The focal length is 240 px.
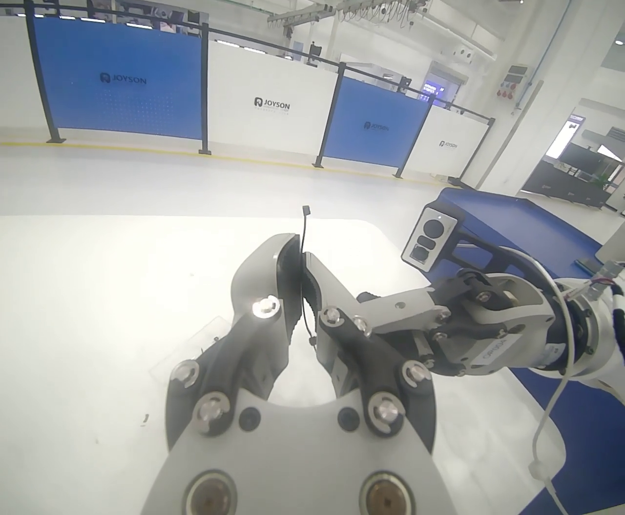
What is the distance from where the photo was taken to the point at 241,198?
7.163 feet

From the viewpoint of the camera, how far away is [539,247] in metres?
0.460

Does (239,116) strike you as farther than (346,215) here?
Yes

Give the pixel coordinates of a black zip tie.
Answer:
[303, 229]

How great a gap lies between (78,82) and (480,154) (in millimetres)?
5636

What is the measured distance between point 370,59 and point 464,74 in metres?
1.692

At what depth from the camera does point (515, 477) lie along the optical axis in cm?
24.5

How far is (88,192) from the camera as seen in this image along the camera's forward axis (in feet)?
5.676

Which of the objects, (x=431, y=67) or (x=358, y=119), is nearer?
(x=358, y=119)

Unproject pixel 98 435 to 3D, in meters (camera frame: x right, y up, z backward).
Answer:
(-0.196, -0.170, -0.205)

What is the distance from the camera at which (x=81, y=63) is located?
1.931 meters

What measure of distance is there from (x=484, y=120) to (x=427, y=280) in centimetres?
489.0

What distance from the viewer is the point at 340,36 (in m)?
3.497

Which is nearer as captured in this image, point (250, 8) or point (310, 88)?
point (310, 88)

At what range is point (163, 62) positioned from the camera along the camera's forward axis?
2.146m

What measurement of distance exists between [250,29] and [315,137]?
7.152 feet

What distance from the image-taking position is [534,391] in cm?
34.4

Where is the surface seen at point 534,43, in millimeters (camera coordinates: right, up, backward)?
(3348, 3107, -2880)
